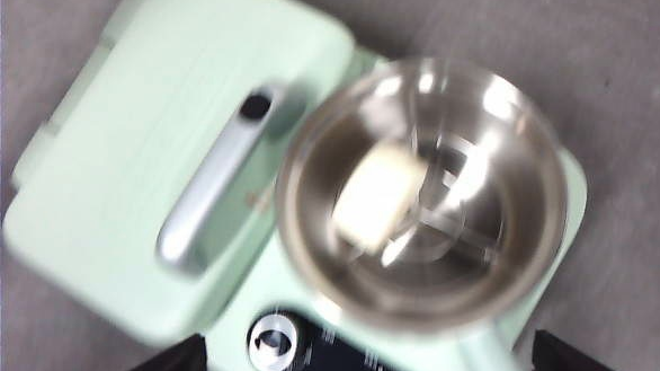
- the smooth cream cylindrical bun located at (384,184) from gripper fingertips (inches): 7
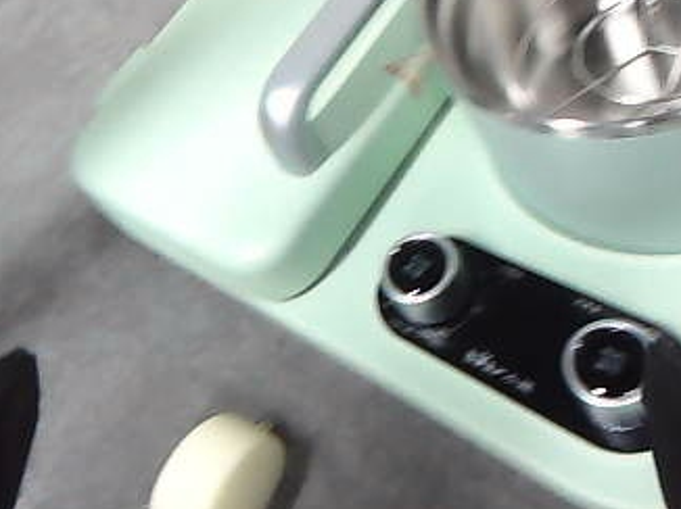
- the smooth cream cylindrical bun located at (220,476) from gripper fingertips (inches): 12
